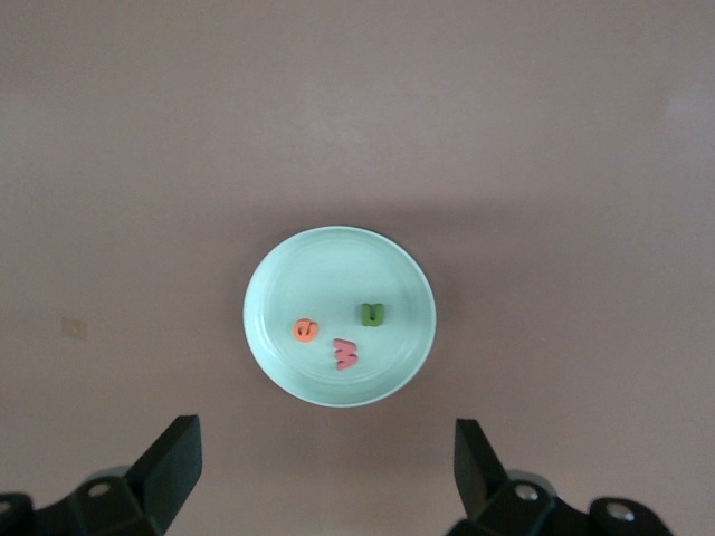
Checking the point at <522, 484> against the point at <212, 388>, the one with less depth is the point at <522, 484>.
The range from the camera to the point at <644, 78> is 40.7 centimetres.
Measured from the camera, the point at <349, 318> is 47.0 centimetres away.
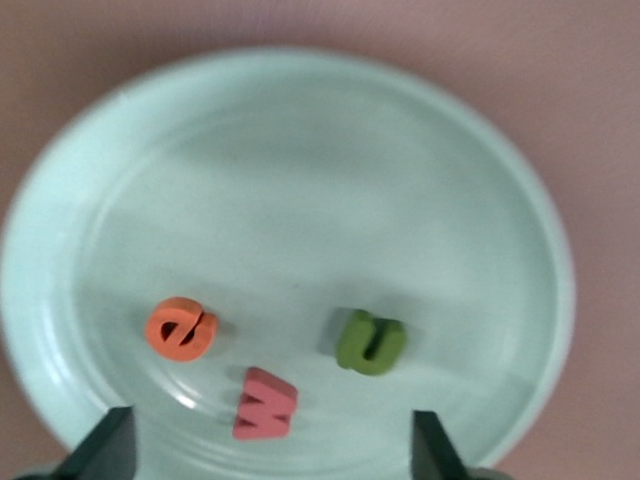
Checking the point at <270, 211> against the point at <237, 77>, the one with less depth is the point at <237, 77>.
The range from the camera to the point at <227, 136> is 16.3 centimetres.
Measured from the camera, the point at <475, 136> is 14.6 centimetres away.
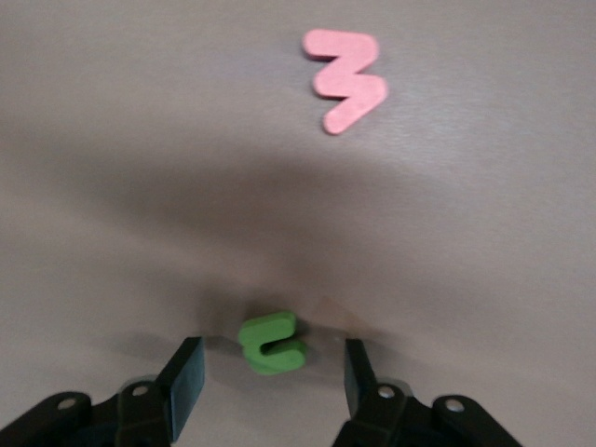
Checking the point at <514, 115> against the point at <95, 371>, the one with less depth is the point at <514, 115>.
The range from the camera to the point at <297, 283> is 15.0 centimetres.
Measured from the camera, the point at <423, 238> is 14.4 centimetres away.
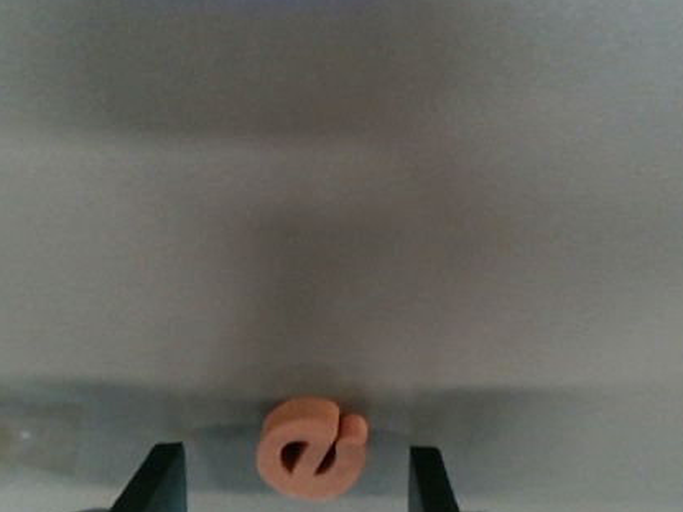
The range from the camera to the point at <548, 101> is 12.2 centimetres.
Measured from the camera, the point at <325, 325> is 14.4 centimetres away.
